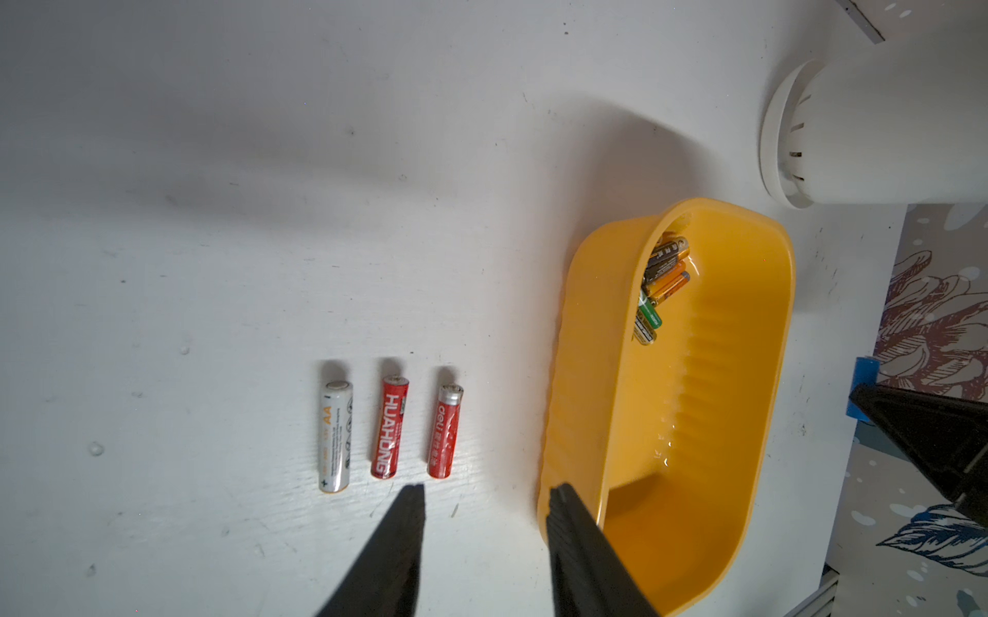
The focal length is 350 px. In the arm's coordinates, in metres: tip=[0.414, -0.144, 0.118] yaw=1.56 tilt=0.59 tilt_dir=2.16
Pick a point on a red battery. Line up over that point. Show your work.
Red battery: pixel (392, 384)
Spot straight below the gripper: (402, 386)
Offset right in the picture ~ -0.004 m
Offset up in the picture ~ 0.001 m
Picture right, in the arm's axes = (cos(yaw), sin(yaw)) = (cos(1.56), sin(1.56)) = (0.011, 1.000)
Picture up, in the arm's axes = (-sin(yaw), cos(yaw)) = (-1.000, 0.011)
Move = offset right * picture right + offset up * picture up = -0.004 * (0.011, 1.000) + 0.001 * (-1.000, 0.011) = (-0.001, -0.004) m
New position = tip + move = (0.414, -0.144) + (-0.001, -0.004) = (0.413, -0.148) m
Length of the move = sqrt((-0.001)**2 + (-0.004)**2) = 0.004 m
Lined up already (within 0.02 m)? 0.004 < 0.02, so yes
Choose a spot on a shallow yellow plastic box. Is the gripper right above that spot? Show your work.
Shallow yellow plastic box: pixel (660, 414)
Spot straight below the gripper: (402, 386)
Offset right in the picture ~ 0.212 m
Offset up in the picture ~ -0.065 m
Picture right, in the arm's axes = (cos(yaw), sin(yaw)) = (cos(1.56), sin(1.56)) = (0.011, 1.000)
Picture up, in the arm's axes = (-sin(yaw), cos(yaw)) = (-1.000, 0.011)
Move = offset right * picture right + offset up * picture up = 0.212 * (0.011, 1.000) + (-0.065) * (-1.000, 0.011) = (0.067, 0.211) m
New position = tip + move = (0.414, -0.144) + (0.067, 0.211) = (0.481, 0.067) m
Length of the move = sqrt(0.067**2 + 0.211**2) = 0.221 m
Lined up (within 0.02 m)? 0.221 >= 0.02, so no
